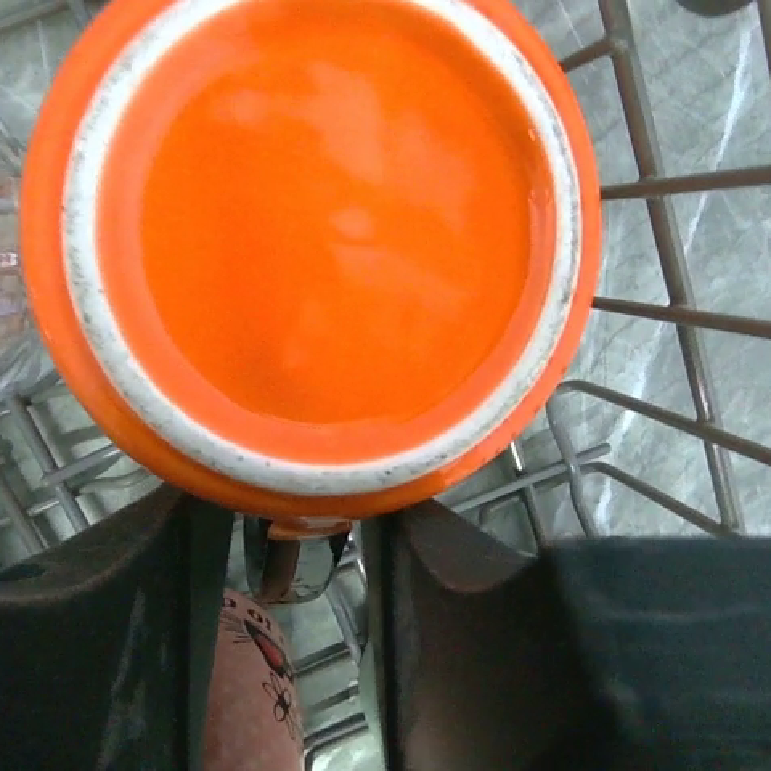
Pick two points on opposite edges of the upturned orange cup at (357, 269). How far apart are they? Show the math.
Real span ≈ 7.5 cm
Opposite edges: (24, 269), (599, 269)
Apparent span = 599 - 24 = 575 px
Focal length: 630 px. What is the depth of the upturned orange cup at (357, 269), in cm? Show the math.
Distance = focal length · real span / apparent span = 630 · 7.5 / 575 = 8.2 cm
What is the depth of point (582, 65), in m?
0.177
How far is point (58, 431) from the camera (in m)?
0.178
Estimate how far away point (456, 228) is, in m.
0.085
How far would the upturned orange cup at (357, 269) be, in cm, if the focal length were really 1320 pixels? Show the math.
Distance = focal length · real span / apparent span = 1320 · 7.5 / 575 = 17.2 cm
